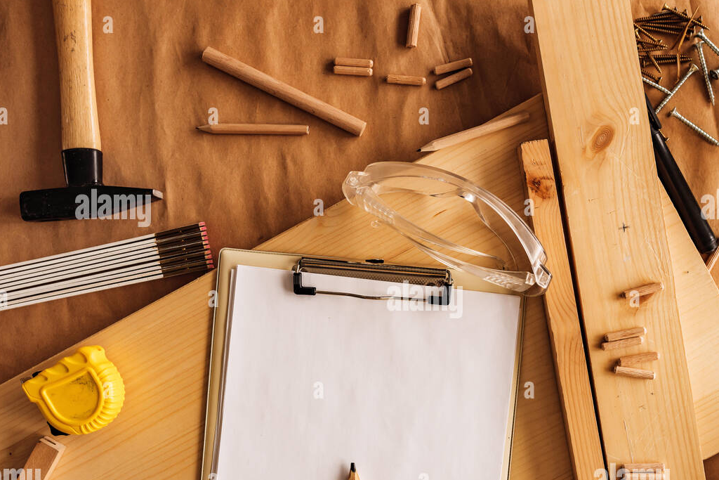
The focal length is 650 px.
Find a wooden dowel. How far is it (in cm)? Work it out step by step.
Position in the image: (284, 91)
Opposite edges: (204, 53), (363, 129)
Apparent size = √((363 − 204)² + (129 − 53)²) = 176 px
Real size ≈ 13.5 cm
Distance from the camera = focal length × real size ÷ apparent size = 650 × 13.5 ÷ 176 = 49.9 cm
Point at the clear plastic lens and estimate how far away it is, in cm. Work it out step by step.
Position in the image: (467, 208)
Opposite edges: (352, 171), (551, 275)
Apparent size = √((551 − 352)² + (275 − 171)²) = 225 px
Real size ≈ 16.1 cm
Distance from the camera = focal length × real size ÷ apparent size = 650 × 16.1 ÷ 225 = 46.5 cm
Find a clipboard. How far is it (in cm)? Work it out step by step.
Position in the image: (300, 289)
Opposite edges: (205, 426), (489, 284)
Apparent size = √((489 − 205)² + (426 − 284)²) = 318 px
Real size ≈ 22.7 cm
Distance from the camera = focal length × real size ÷ apparent size = 650 × 22.7 ÷ 318 = 46.4 cm
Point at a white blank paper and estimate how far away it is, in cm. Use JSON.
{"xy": [367, 422], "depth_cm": 46.7}
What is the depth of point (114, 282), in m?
0.490
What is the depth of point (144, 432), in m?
0.462
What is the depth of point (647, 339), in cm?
47.0
